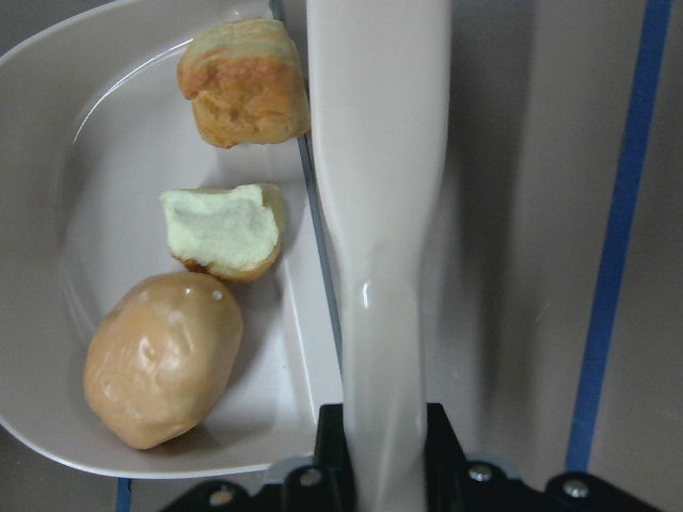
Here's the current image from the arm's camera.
Query: the spot at <419, 48> or the spot at <276, 246> nearer to camera
Result: the spot at <419, 48>
Query: When you look at this photo, can you tell me which of the two, the spot at <234, 232> or the spot at <368, 302>, is positioned farther away from the camera that took it?
Result: the spot at <234, 232>
Query: Give an estimate of the distance between the spot at <419, 48> and the spot at <368, 302>. No need to be exact.
Result: ~7cm
Query: How far off is the spot at <396, 152> from whoever took this picture? No need to be exact.
Result: ~13cm
Query: Depth check: which is nearer the camera, the spot at <290, 305> or the spot at <402, 33>?
Result: the spot at <402, 33>
Query: How far are the spot at <396, 152> and the spot at <234, 232> from each other? No need to be exact.
Result: ~11cm
